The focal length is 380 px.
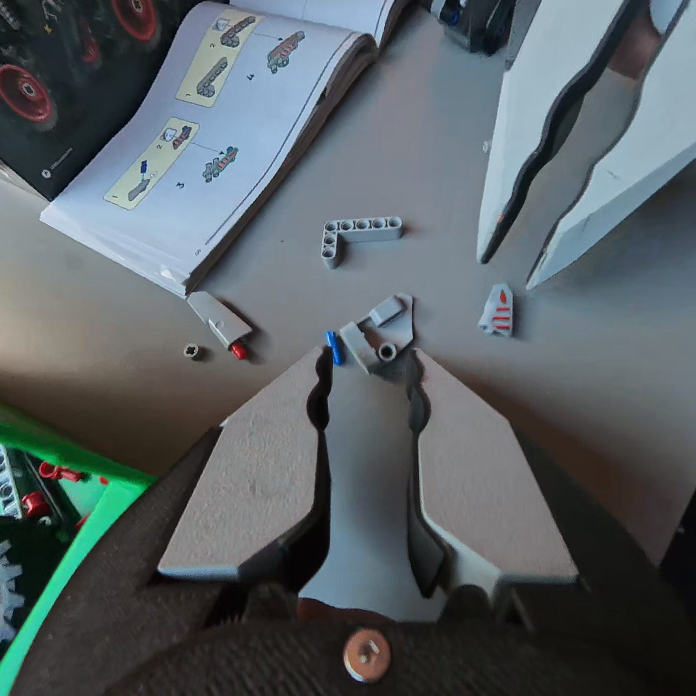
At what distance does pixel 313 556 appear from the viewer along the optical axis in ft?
0.23

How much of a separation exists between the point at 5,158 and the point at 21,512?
0.632ft

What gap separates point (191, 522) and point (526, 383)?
0.14 metres

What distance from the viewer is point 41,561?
13.9cm

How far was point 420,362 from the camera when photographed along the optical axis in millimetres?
120

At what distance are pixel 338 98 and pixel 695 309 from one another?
0.729 feet

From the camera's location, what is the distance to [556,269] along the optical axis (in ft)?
0.48

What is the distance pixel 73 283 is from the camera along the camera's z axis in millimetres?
231

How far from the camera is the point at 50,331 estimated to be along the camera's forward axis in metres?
0.22

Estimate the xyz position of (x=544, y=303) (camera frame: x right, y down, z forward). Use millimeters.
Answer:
(90, -18, 170)

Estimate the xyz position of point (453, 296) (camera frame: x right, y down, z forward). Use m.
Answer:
(0.051, -0.023, 0.181)

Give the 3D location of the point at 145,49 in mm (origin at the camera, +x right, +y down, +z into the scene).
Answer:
(-126, -185, 274)

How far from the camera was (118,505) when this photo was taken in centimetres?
11.3

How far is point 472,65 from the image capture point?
24.5cm

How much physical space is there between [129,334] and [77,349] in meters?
0.03

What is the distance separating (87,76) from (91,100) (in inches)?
0.45

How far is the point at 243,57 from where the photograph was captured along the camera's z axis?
26.0cm
